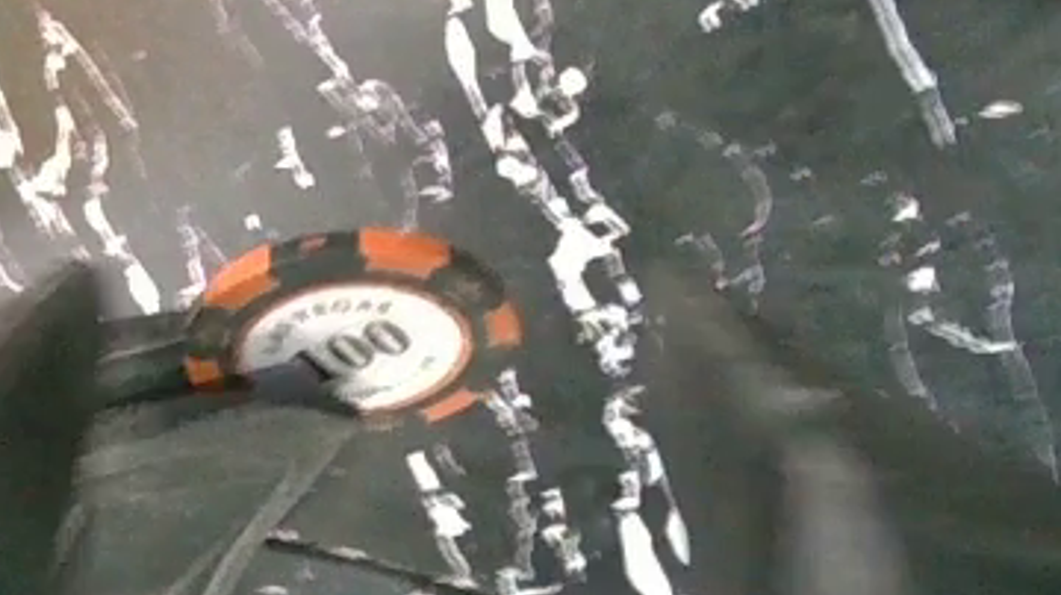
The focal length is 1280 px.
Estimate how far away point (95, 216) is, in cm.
38.9
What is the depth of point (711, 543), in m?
0.117
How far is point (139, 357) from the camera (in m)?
0.156
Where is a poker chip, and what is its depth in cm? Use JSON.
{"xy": [361, 316], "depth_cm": 14.7}
